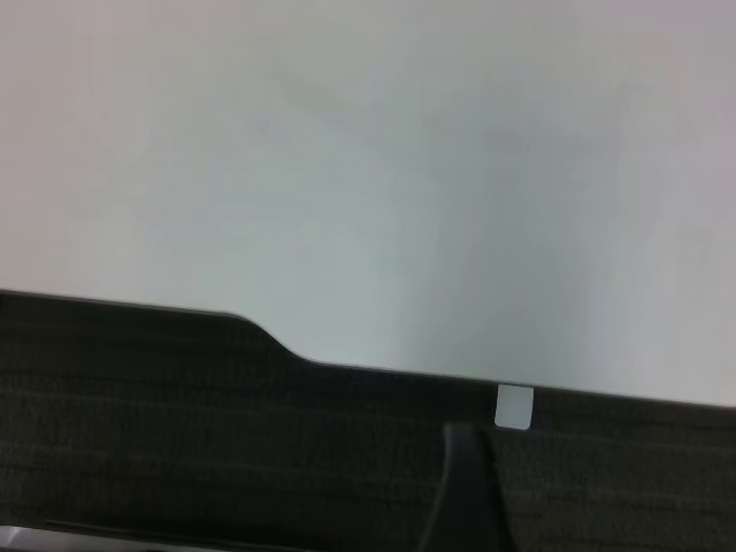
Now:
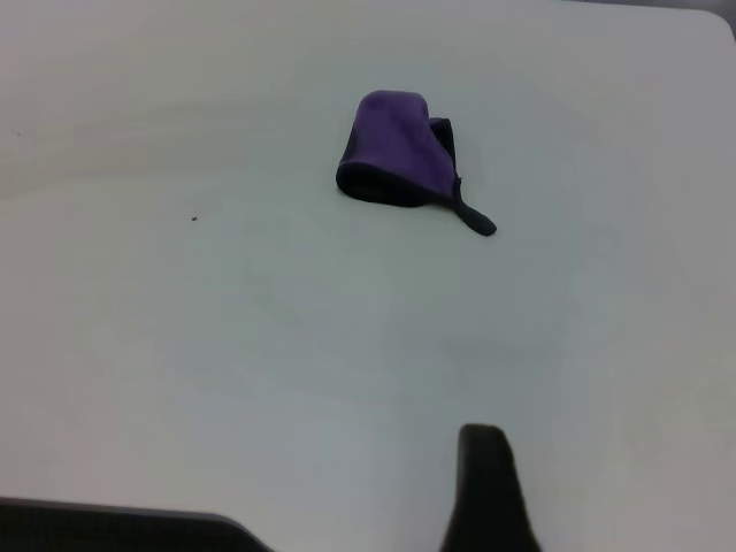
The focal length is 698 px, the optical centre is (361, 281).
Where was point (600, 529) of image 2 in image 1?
[632, 340]
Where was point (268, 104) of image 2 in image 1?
out of view
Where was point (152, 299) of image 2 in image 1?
[144, 71]
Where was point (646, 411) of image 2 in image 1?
[702, 215]
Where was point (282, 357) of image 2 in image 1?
[295, 145]
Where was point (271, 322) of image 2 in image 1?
[283, 103]
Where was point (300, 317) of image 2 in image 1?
[316, 98]
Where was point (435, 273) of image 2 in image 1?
[476, 43]
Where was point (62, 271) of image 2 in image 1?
[38, 34]
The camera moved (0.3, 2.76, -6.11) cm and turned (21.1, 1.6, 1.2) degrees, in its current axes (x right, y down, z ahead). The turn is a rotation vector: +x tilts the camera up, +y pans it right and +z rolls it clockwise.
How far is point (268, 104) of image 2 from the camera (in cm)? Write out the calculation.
Match in image 1: out of view, so can't triangulate
Estimated depth ≈ 68.5 cm
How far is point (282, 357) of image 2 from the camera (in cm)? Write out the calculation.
Match in image 1: (295, 145)
Lens distortion: small
Corrected for the turn = (295, 145) rotated by (-21.1, -1.6, -1.2) degrees = (275, 407)
Shift in y = 407 - 357 = 50 px
Pixels from centre = 407 - 281 = 126 px
Depth = (focal length × move down - pixels from centre × move ahead) / shift = (698 × 2.76 - 126 × (-6.11)) / 50 = (1926.48 - (-769.86)) / 50 = 2696.34 / 50 = 53.9 cm
